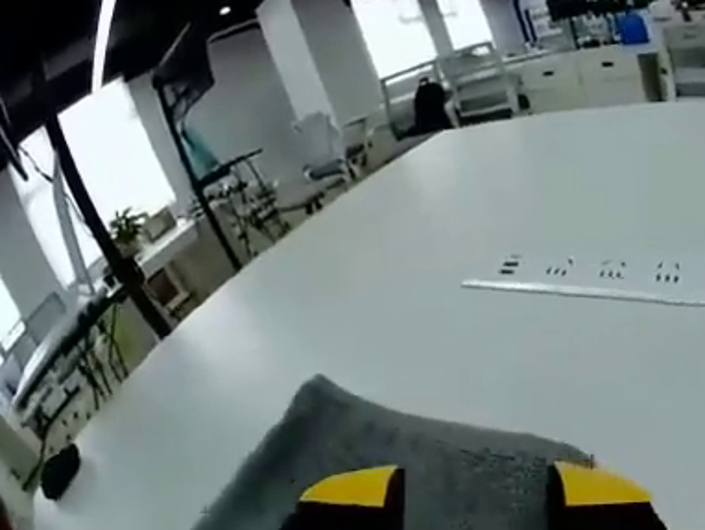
* **the spot at pixel <172, 196> depth estimate:** 14.3 feet
* **less depth (the spot at pixel <333, 287> vs the spot at pixel <154, 156>):** The spot at pixel <333, 287>
* **depth at the spot at pixel <534, 379>:** 0.6 feet
